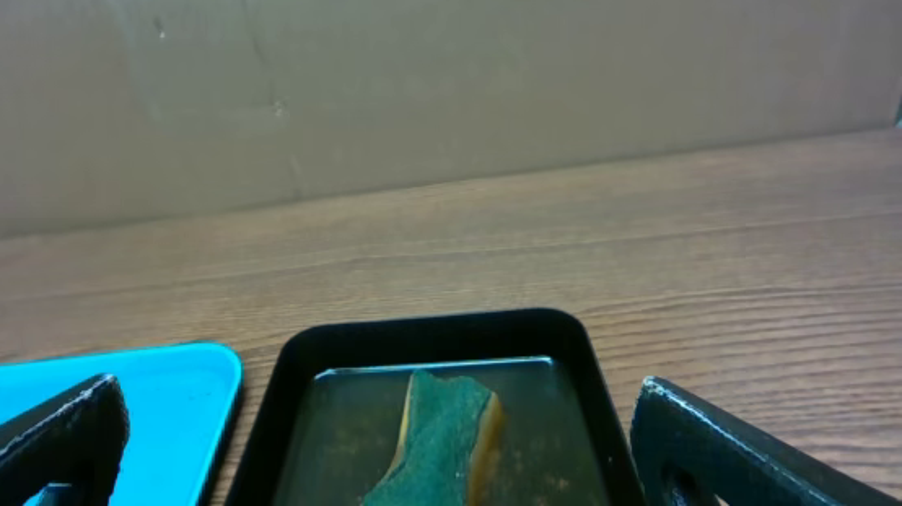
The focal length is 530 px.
fingertips—the dark scouring sponge distance? [inches] Answer: 7.3
What lateral and vertical jog brings the TCP onto the line toward the black tray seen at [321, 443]? [inches] Count left and up as positive. Answer: [1.3, -7.2]
What is the depth value of the black tray? [inches] Answer: 12.3
